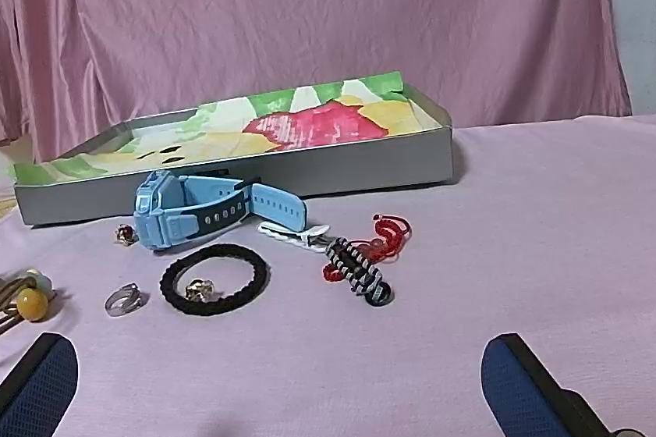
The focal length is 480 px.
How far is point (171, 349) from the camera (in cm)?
20.0
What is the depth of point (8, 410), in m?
0.074
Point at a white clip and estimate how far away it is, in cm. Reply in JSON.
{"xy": [312, 239], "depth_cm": 26.4}
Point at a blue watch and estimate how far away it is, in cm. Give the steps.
Position in the image: (174, 214)
Edges: (134, 213), (288, 192)
Span in the image = √((288 − 134)² + (213 − 192)²) = 155 px
Physical span ≈ 9.1 cm
Distance from the camera = focal length × physical span ÷ span in the image = 480 × 9.1 ÷ 155 = 28.2 cm
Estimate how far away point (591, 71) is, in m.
1.022
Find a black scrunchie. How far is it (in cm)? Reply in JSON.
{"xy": [252, 257], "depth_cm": 25.5}
